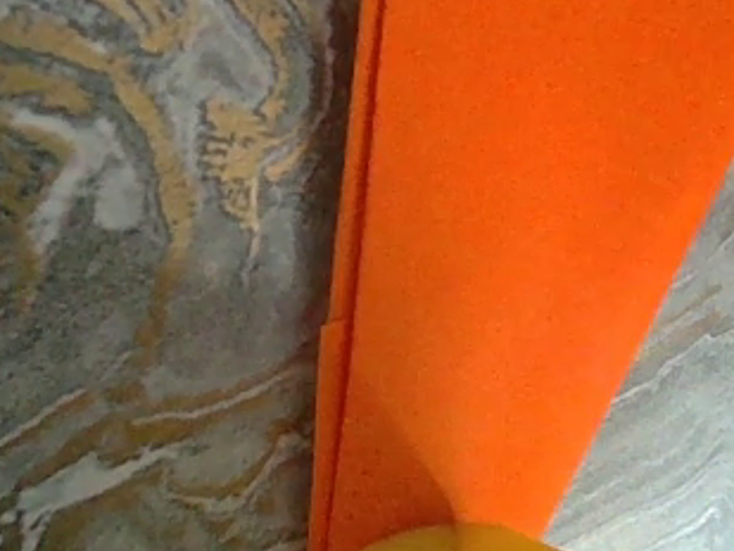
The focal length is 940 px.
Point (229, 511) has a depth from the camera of 8 cm.
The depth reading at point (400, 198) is 7 cm.
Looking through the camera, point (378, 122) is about 7 cm away.
